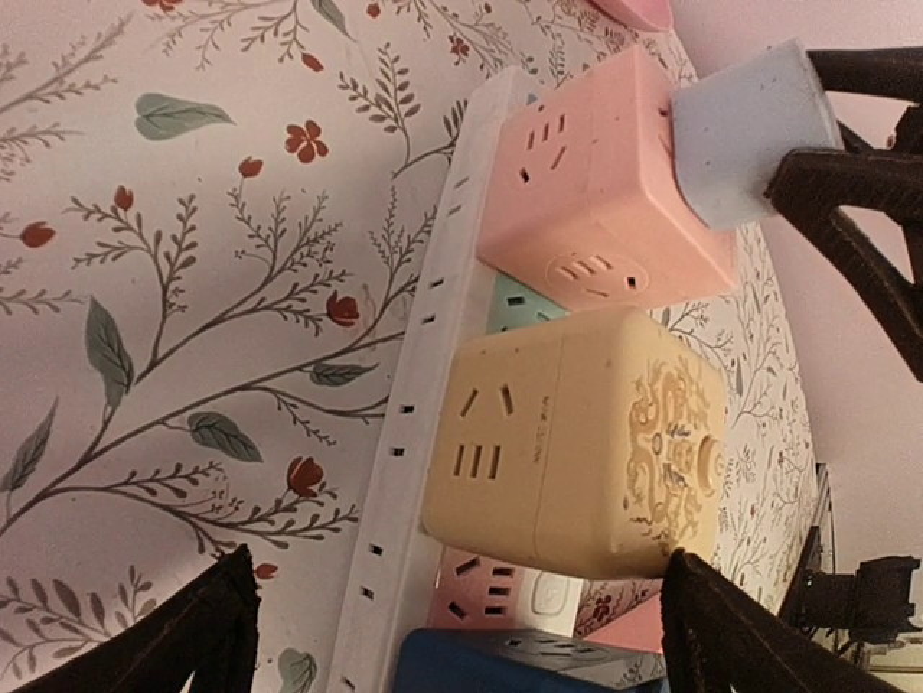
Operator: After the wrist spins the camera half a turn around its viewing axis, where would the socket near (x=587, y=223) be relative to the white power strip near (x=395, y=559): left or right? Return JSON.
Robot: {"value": "left"}
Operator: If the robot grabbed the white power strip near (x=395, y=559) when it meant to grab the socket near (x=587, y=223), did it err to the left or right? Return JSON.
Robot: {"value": "left"}
